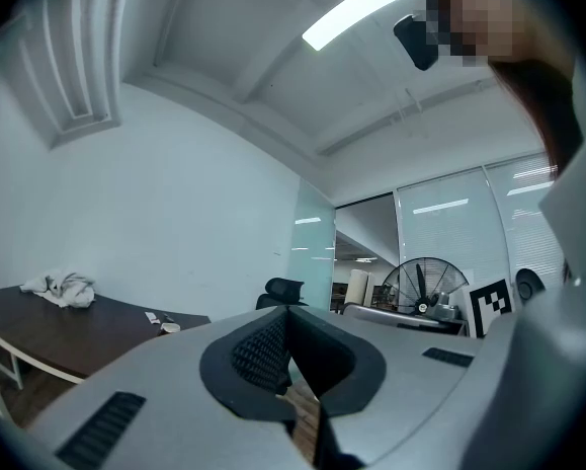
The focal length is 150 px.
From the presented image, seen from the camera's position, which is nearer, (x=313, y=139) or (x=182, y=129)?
(x=182, y=129)

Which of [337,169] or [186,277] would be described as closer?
[186,277]

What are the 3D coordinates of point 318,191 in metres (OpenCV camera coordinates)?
(0.445, -0.753, 2.600)

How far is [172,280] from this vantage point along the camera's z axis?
40.63 inches

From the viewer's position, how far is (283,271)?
6.084 feet

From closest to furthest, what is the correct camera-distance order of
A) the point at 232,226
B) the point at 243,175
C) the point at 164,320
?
the point at 164,320
the point at 232,226
the point at 243,175

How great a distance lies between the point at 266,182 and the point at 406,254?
2055 millimetres

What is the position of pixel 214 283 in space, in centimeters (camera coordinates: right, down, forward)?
(-72.1, 44.5, 127.1)

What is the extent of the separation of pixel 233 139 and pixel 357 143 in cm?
260.6

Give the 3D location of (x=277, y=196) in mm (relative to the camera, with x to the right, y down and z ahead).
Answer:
(-201, -521, 1988)

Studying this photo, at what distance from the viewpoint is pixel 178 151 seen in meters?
1.18

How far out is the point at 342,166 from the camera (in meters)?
3.01

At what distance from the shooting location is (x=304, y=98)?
83.49 inches

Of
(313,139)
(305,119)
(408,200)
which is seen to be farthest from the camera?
(313,139)

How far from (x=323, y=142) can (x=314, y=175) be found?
73.0 cm

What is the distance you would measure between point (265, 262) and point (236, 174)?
1.06 meters

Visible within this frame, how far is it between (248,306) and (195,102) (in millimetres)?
2710

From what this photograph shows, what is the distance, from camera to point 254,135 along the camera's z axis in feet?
7.01

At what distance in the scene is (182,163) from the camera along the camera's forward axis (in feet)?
3.95

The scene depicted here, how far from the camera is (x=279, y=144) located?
2.51 m

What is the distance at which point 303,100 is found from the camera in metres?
2.16

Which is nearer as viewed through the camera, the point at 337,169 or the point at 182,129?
the point at 182,129

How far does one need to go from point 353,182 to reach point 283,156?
1391 mm
